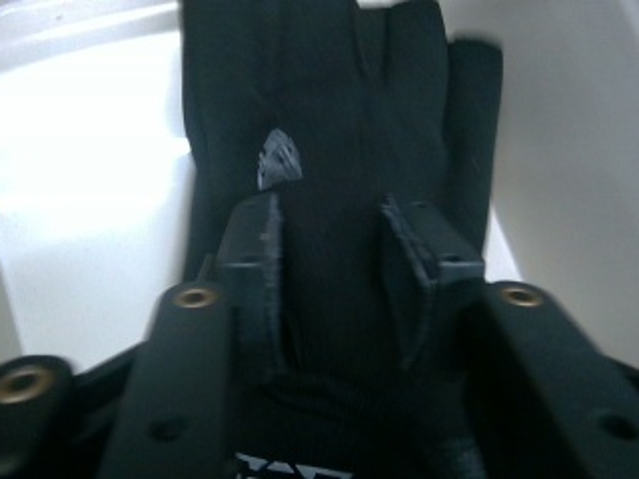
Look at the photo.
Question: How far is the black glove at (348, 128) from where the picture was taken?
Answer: 0.123 m.

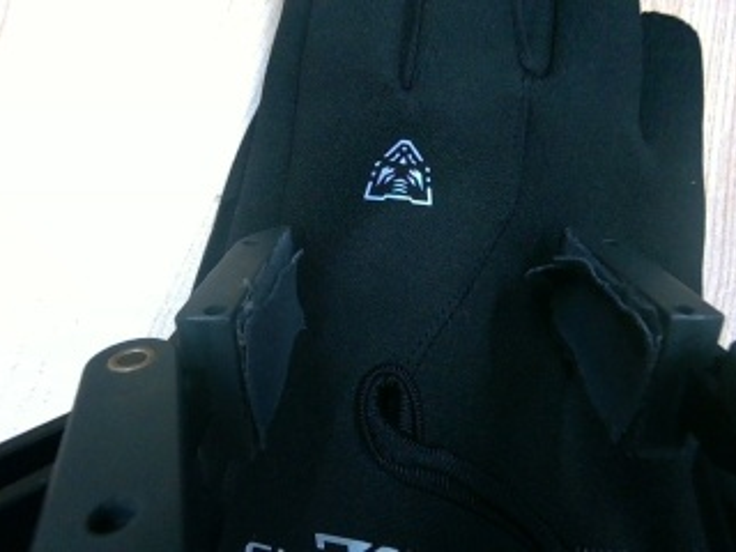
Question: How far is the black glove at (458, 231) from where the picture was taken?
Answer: 0.102 m.

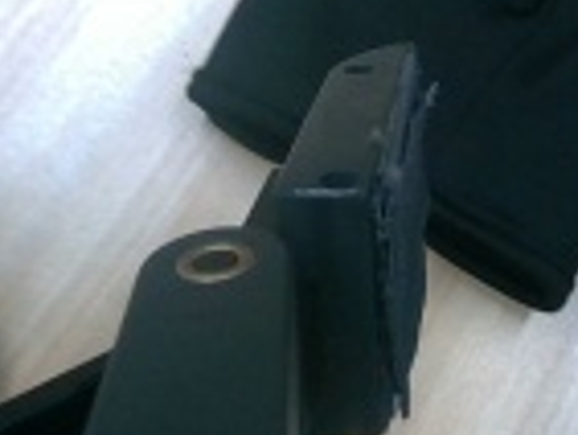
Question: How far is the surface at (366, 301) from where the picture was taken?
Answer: 0.083 m.

